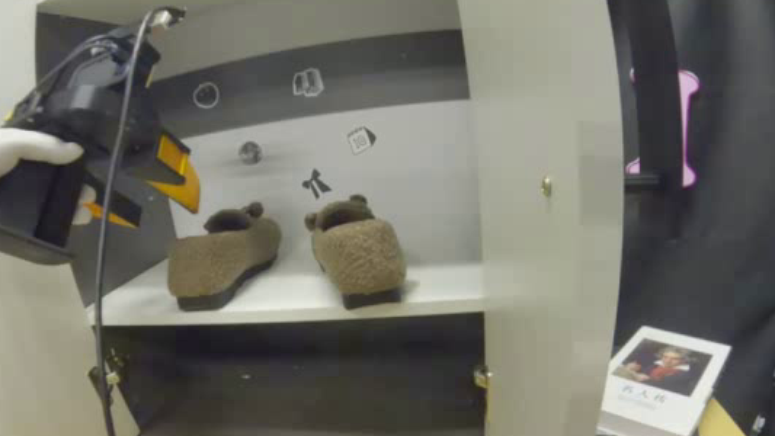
**Question:** Would you mind estimating how wide the fuzzy shoe at [356, 240] is in millimeters? Digits only.
**Answer:** 72

